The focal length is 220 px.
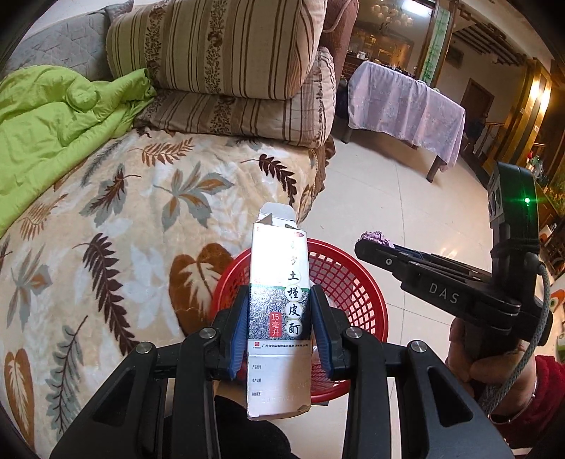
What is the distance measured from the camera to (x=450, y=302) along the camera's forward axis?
0.289 ft

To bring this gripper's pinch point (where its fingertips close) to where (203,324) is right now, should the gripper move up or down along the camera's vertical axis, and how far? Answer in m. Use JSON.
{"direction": "down", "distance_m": 0.067}

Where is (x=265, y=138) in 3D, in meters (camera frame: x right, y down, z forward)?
(-0.041, -0.240, 0.502)

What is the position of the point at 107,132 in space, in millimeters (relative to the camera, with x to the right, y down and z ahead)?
(-509, -303, 430)

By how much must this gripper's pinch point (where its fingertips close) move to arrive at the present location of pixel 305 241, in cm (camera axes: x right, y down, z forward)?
(1.5, -3.1, 0.3)

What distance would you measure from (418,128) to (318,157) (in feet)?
4.52

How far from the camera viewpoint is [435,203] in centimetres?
129.9

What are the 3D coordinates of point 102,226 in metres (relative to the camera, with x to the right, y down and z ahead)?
(-0.289, -0.014, 0.263)

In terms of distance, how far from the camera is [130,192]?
0.32 meters

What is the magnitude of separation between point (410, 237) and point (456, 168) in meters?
2.06

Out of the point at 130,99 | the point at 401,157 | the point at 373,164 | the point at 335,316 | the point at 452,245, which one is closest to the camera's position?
the point at 335,316

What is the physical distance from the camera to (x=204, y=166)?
39.6 centimetres

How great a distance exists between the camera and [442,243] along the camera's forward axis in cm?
101.9

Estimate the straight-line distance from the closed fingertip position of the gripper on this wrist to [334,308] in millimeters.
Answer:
42

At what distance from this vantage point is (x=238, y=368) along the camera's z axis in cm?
7.4

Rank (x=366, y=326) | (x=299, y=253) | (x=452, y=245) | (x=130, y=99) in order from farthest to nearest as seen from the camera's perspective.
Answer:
(x=452, y=245) → (x=130, y=99) → (x=366, y=326) → (x=299, y=253)

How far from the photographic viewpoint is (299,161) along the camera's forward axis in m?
0.48

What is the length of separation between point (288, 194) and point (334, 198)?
2.454 feet

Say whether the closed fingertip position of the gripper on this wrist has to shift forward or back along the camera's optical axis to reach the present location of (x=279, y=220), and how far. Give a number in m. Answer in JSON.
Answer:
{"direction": "forward", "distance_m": 0.027}

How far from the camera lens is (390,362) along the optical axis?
0.208 ft

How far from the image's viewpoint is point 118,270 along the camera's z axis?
0.22 meters

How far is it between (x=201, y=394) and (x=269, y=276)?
73mm

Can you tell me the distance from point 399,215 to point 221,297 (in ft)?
3.83

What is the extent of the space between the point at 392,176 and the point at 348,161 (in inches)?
13.85

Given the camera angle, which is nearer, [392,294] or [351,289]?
[351,289]

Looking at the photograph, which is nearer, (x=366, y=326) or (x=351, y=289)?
(x=366, y=326)

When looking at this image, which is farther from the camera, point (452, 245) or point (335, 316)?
point (452, 245)
